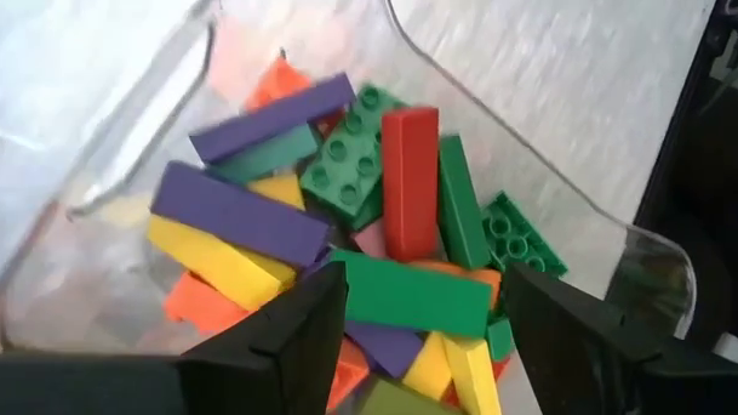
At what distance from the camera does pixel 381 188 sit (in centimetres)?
20.2

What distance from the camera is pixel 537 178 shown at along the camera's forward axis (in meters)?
0.293

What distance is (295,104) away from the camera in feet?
0.624

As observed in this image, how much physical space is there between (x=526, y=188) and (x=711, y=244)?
480mm

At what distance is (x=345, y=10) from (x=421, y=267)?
16.2 cm

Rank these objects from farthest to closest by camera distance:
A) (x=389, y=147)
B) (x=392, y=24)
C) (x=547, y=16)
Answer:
(x=547, y=16), (x=392, y=24), (x=389, y=147)

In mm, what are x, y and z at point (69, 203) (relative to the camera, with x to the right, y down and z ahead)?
(-154, -2, 204)

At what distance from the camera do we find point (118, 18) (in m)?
0.205

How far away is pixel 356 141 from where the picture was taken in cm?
19.4

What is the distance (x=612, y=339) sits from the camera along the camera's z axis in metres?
0.062

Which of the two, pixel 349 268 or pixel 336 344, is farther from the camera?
pixel 349 268

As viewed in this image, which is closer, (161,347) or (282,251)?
(282,251)

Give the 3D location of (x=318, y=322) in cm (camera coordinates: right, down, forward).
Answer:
(-1.0, 2.3, 7.8)

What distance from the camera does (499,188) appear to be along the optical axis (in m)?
0.283

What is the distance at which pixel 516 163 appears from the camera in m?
0.286

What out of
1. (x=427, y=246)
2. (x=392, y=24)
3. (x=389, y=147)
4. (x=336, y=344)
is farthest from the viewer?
(x=392, y=24)

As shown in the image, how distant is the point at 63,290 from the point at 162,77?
0.405 feet

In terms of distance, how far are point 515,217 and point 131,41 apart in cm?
23.5

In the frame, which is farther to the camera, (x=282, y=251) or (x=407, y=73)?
(x=407, y=73)

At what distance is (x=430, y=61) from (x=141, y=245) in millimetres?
208

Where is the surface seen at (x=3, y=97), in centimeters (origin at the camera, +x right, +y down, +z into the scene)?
(-17.7, -5.3, 19.3)

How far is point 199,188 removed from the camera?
176 mm

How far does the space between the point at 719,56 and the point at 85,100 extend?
45.8 cm
